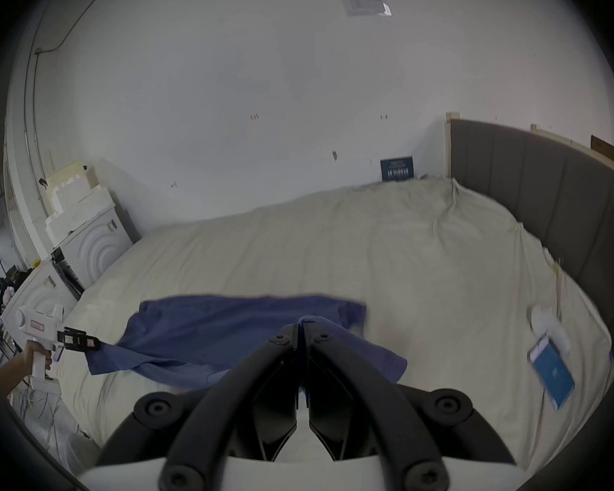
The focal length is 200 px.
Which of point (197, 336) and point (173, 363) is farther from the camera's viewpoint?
point (197, 336)

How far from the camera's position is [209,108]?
2.634 feet

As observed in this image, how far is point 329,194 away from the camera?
0.94 metres

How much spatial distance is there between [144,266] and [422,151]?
1.51 metres

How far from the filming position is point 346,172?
0.97m

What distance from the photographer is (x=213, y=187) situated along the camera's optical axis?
1055 millimetres

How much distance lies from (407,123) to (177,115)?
1221 millimetres

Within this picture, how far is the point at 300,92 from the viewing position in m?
0.76

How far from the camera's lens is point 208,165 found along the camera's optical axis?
0.98m

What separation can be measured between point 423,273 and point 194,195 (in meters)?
1.23

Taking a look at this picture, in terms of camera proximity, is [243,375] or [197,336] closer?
[243,375]

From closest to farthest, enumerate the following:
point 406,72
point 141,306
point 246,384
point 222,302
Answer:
point 246,384 < point 222,302 < point 141,306 < point 406,72

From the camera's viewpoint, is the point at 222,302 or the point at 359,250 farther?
the point at 359,250

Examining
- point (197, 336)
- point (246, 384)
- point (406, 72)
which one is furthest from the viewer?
point (406, 72)

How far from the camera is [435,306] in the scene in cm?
33.3

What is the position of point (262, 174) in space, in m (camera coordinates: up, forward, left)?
(0.375, 1.001, 0.234)

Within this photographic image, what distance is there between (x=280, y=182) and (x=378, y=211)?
0.56m

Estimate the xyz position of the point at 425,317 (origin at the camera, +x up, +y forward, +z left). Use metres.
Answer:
(-0.137, 0.324, -0.223)

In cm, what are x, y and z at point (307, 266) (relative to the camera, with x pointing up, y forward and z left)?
(-5.7, 53.4, 0.0)

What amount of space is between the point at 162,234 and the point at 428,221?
140.2 centimetres

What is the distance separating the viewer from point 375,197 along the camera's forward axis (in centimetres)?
78.7

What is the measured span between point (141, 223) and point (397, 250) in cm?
173.7

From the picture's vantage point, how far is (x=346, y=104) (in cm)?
77.7
